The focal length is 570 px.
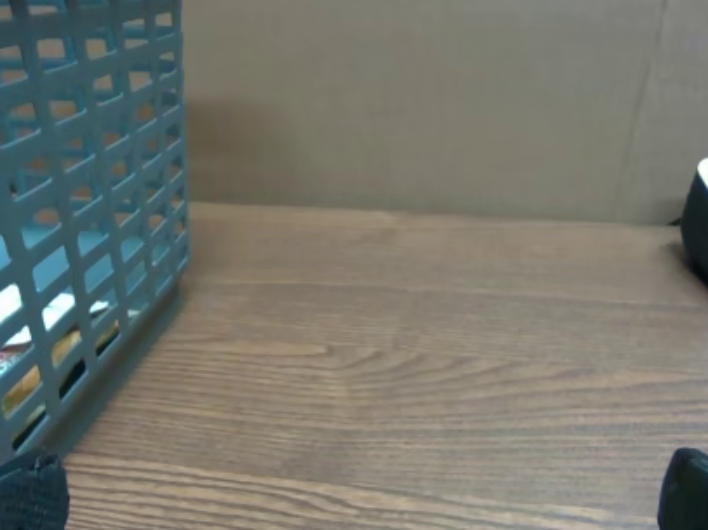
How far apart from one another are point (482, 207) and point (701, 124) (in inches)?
8.68

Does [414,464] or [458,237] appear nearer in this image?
[414,464]

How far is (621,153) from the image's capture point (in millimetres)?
567

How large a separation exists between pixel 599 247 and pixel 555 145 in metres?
0.11

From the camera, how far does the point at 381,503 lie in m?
0.29

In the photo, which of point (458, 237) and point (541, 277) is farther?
point (458, 237)

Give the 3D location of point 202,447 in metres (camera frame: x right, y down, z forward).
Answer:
(-0.087, 0.106, 0.323)

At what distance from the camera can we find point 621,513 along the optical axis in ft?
0.92

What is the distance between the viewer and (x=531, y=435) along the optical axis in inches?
12.96

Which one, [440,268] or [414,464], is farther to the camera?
[440,268]

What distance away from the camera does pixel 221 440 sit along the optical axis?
0.33m

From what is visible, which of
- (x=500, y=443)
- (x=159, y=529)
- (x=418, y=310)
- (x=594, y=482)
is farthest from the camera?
(x=418, y=310)

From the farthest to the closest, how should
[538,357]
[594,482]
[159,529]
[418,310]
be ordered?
1. [418,310]
2. [538,357]
3. [594,482]
4. [159,529]

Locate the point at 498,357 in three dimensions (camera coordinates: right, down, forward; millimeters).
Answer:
(102, 65, 395)

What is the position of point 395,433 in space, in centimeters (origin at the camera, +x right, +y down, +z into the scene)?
(2.5, 10.0, 33.1)

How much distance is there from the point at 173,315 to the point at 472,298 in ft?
0.79

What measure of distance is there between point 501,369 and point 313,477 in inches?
6.03

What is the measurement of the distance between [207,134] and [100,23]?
14.65 inches

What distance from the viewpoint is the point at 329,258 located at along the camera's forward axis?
1.737 feet

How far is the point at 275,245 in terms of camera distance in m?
0.55

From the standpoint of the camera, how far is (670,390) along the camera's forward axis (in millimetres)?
362

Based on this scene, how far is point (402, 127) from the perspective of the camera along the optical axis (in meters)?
0.59

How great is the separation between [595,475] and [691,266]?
29.2 centimetres
